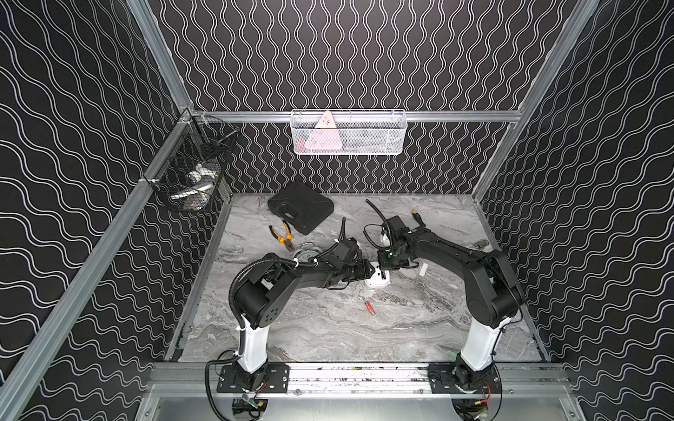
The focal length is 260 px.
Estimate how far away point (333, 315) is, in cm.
88.2
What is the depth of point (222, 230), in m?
1.122
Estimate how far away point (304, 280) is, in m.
0.592
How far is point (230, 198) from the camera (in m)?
1.249
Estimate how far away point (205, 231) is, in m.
1.085
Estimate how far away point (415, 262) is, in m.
0.797
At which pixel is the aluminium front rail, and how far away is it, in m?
(307, 381), 0.769 m
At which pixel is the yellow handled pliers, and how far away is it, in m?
(287, 242), 1.055 m
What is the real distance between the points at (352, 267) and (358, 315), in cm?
17.6
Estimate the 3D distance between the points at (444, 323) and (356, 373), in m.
0.332
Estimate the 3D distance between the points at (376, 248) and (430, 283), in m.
0.286
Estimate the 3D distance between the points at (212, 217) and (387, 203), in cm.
77.3
